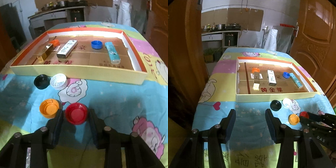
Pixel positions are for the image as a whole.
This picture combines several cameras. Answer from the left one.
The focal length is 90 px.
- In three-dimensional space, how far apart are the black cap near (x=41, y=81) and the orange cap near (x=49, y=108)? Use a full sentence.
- The segment joining the black cap near (x=41, y=81) and the orange cap near (x=49, y=108) has a length of 0.057 meters.
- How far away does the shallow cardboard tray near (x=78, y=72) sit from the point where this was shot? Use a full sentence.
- The estimated depth of the shallow cardboard tray near (x=78, y=72) from the camera is 0.155 meters.
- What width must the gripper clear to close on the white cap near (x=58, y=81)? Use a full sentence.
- The real width of the white cap near (x=58, y=81) is roughly 0.031 meters.
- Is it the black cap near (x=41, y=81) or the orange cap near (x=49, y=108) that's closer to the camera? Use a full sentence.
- Comparing the black cap near (x=41, y=81) and the orange cap near (x=49, y=108), the smaller distance from the camera belongs to the orange cap.
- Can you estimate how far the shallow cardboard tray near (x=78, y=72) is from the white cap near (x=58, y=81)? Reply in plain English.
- Straight-line distance, the white cap near (x=58, y=81) to the shallow cardboard tray near (x=78, y=72): 0.038 meters.
